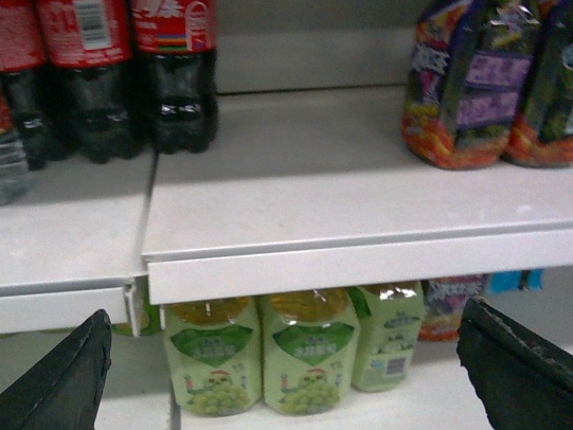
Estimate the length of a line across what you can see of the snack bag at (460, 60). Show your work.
Physical size ~ 9.5 cm
Edge pixels: (414, 49), (526, 77)
Size in the image = sqrt((526 - 414)**2 + (77 - 49)**2) = 115 px
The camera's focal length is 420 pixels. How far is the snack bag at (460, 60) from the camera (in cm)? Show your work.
Depth = focal length * physical size / size in the image = 420 * 9.5 / 115 = 34.7 cm
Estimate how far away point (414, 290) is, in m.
0.425
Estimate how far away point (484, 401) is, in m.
0.092
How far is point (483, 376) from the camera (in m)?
0.092
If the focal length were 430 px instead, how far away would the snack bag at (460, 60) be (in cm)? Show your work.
Depth = focal length * physical size / size in the image = 430 * 9.5 / 115 = 35.5 cm
